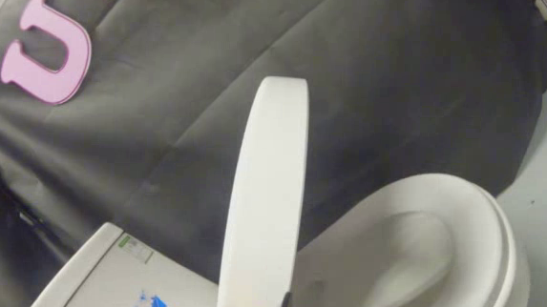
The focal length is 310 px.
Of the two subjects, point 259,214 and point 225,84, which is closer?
point 259,214

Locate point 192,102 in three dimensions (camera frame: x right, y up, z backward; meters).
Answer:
(-0.178, 0.134, -0.674)

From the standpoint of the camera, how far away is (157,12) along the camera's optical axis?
0.602 meters

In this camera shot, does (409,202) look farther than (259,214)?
Yes

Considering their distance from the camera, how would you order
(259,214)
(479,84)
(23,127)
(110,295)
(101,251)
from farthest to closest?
(23,127) > (479,84) > (101,251) > (110,295) > (259,214)

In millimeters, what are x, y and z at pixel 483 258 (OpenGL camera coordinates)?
(191, -101, -221)

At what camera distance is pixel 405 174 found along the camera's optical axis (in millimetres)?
674

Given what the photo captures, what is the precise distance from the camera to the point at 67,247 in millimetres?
671

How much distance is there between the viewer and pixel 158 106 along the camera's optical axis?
0.686 meters

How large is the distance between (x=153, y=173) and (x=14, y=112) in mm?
544

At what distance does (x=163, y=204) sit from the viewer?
0.789 meters

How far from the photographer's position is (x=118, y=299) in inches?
14.65

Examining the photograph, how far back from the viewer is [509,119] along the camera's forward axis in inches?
23.44

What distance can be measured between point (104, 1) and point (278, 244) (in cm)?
77.9

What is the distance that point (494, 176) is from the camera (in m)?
0.648

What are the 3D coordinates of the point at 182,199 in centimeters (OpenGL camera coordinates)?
(-23.5, -13.2, -77.8)

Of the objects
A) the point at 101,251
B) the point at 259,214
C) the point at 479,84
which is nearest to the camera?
the point at 259,214

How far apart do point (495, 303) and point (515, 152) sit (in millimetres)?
627

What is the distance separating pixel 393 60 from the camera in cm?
58.1

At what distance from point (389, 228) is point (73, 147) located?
31.77 inches

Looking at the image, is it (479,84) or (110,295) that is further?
(479,84)

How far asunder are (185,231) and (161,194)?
0.141 metres

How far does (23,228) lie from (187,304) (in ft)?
1.860
